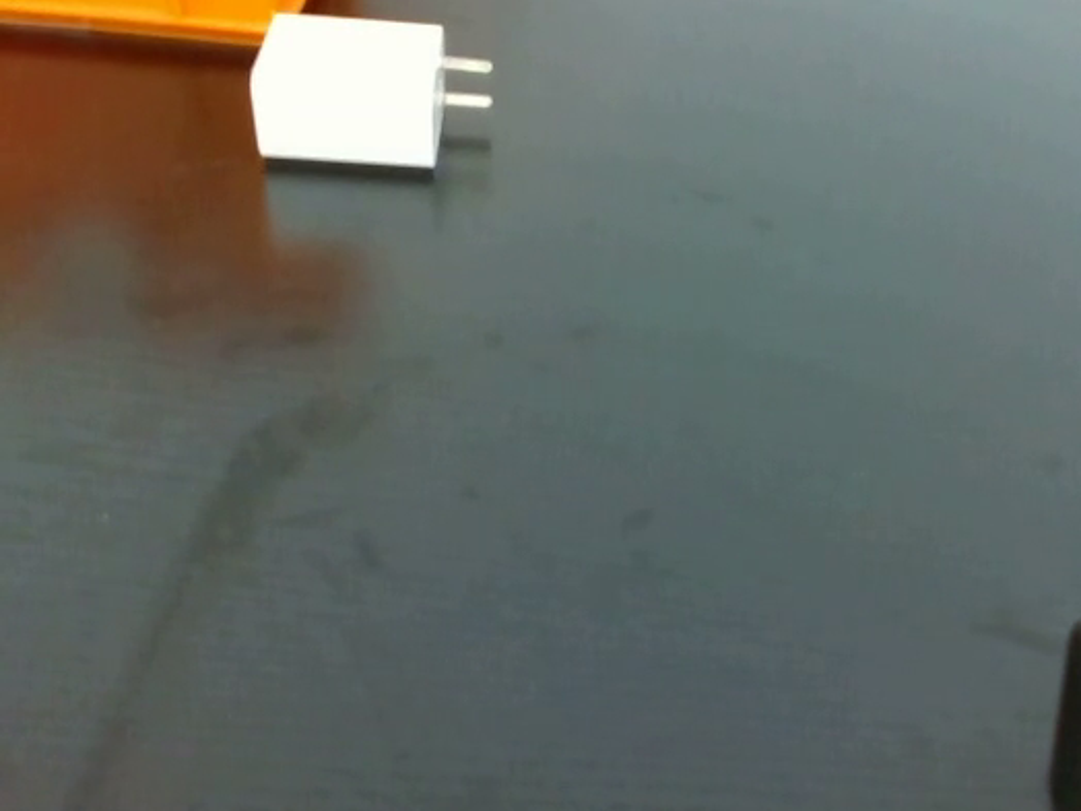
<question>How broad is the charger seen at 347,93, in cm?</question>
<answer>4.7 centimetres</answer>
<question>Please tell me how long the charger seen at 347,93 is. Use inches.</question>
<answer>3.0 inches end to end.</answer>
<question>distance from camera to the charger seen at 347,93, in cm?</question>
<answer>Its depth is about 36.8 centimetres.</answer>
